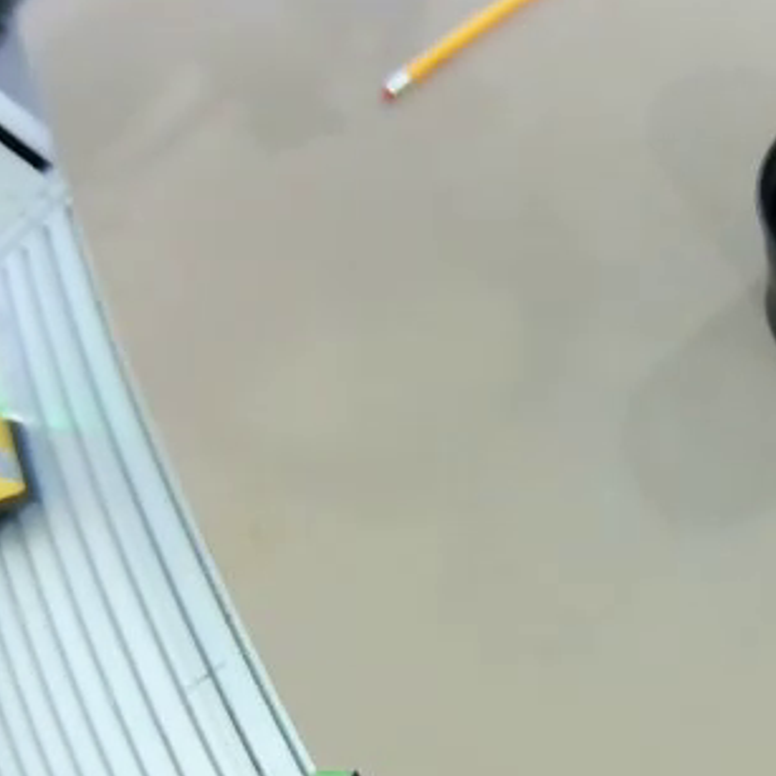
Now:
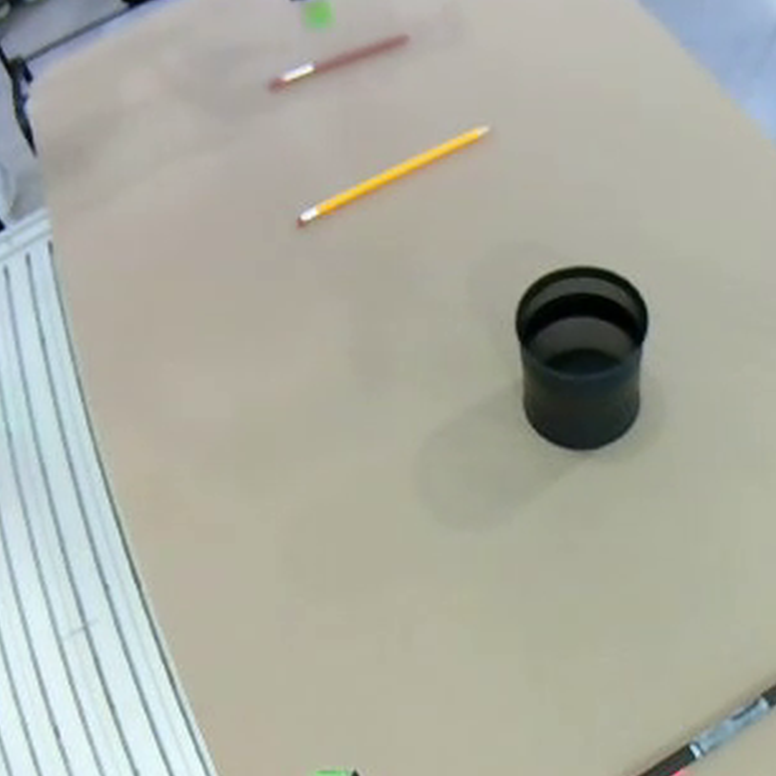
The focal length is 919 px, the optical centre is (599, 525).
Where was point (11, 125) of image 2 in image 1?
hidden
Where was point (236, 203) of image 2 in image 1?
[294, 87]
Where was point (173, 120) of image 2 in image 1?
[196, 0]
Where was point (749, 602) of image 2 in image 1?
out of view
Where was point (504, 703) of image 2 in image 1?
out of view
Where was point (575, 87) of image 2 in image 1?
out of view
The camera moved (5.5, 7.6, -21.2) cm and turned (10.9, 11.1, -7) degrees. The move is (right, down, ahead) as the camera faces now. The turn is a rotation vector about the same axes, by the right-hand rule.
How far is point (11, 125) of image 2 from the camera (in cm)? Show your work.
Same point in image 1: hidden, so can't triangulate
Depth ≈ 202.7 cm
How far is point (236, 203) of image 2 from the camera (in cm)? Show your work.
Same point in image 1: (294, 87)
Lens distortion: too large to triangulate
Depth ≈ 71.1 cm
